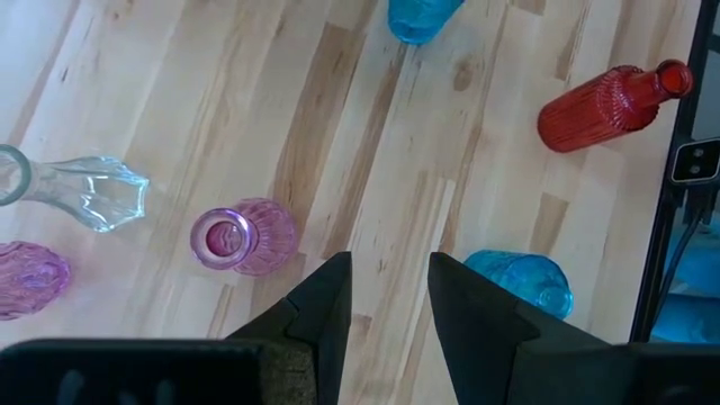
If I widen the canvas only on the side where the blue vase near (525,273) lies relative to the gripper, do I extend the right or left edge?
right
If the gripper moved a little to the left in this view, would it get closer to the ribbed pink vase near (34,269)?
yes
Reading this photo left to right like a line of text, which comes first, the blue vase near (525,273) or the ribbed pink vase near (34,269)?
the ribbed pink vase
